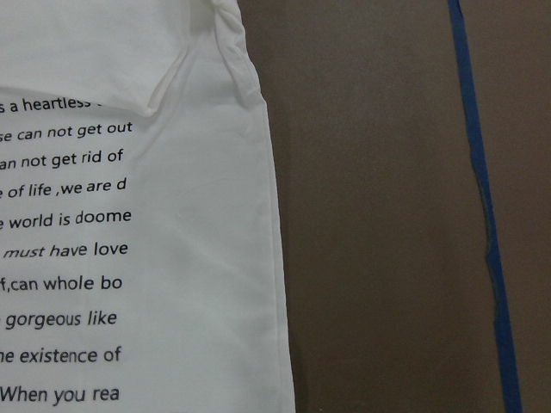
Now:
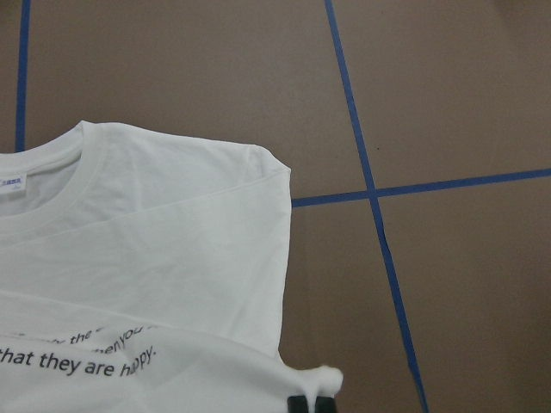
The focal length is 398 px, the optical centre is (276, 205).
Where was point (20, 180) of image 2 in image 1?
out of view
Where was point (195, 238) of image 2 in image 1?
out of view
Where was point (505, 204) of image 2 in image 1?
out of view
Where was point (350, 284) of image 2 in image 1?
[395, 50]
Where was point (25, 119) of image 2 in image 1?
out of view
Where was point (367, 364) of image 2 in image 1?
[405, 153]
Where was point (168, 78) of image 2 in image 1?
out of view
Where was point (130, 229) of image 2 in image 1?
out of view
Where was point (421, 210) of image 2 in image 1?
out of view
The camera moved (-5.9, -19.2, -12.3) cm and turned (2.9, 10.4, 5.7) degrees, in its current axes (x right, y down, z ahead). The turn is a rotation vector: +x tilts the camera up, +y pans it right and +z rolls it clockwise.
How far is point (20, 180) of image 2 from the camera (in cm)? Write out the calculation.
Match in image 1: out of view, so can't triangulate
Depth ≈ 43.7 cm
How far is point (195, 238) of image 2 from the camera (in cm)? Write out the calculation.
Match in image 1: out of view, so can't triangulate
Depth ≈ 43.5 cm
